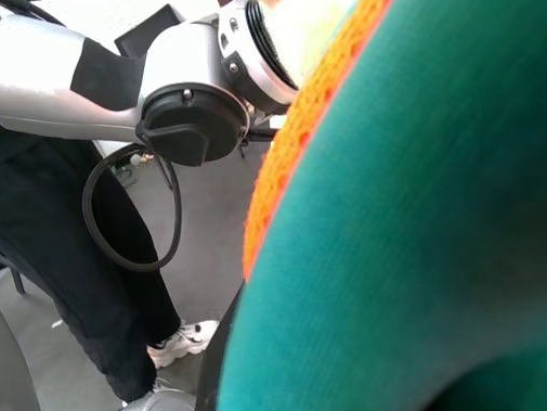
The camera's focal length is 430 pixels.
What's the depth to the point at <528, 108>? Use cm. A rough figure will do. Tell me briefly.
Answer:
5 cm, roughly.
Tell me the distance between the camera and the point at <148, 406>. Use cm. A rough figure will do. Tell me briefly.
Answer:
37 cm or so.
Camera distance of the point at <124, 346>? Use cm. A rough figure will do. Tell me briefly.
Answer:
The camera is 93 cm from the point at <124, 346>.
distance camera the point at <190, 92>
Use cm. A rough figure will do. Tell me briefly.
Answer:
About 25 cm from the camera.
